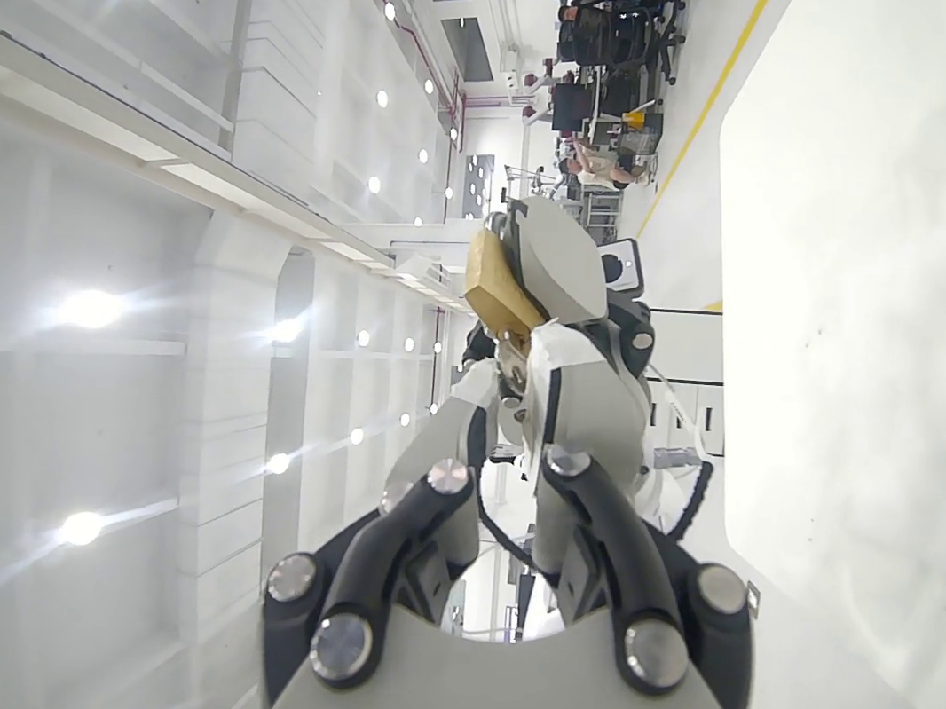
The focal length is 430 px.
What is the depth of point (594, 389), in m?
0.108
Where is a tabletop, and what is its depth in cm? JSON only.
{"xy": [871, 337], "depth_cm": 29.8}
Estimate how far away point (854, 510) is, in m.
0.309
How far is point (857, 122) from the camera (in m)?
0.311
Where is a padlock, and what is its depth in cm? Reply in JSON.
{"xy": [492, 290], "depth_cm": 14.4}
